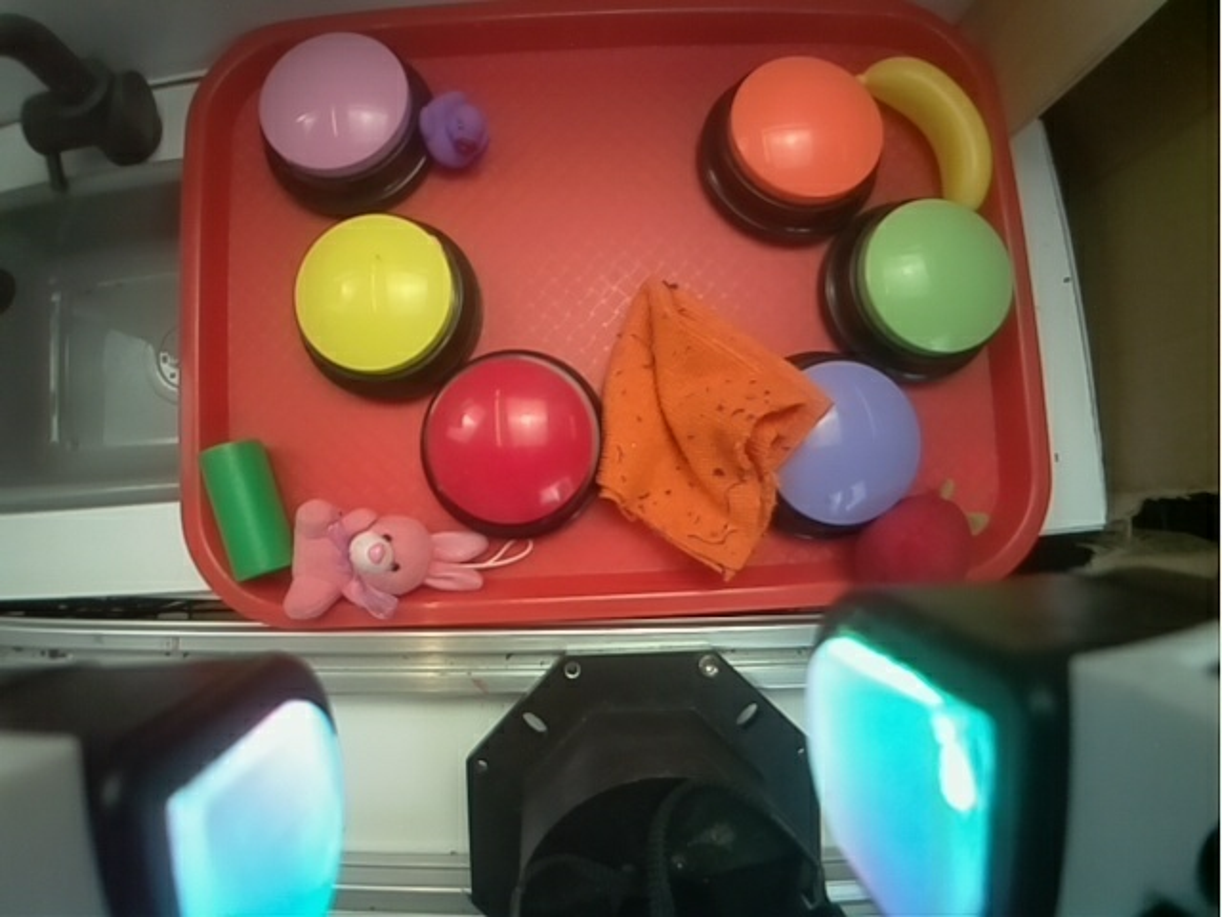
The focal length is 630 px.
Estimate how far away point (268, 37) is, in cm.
29.4
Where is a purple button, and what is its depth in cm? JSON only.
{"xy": [338, 107], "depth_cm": 27.5}
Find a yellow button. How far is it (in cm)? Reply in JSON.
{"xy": [379, 295], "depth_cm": 27.0}
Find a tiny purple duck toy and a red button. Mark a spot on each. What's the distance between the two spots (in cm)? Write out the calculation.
Tiny purple duck toy: at (453, 130), depth ≈ 28.1 cm
Red button: at (510, 440), depth ≈ 26.6 cm
Offset in the image plane ≈ 14.5 cm
Depth offset = 28.1 - 26.6 = 1.5 cm
Total distance = √(offset in the image plane² + depth offset²) = √(14.5² + 1.5²) = 14.6 cm
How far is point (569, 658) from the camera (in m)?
0.283
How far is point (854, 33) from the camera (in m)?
0.300
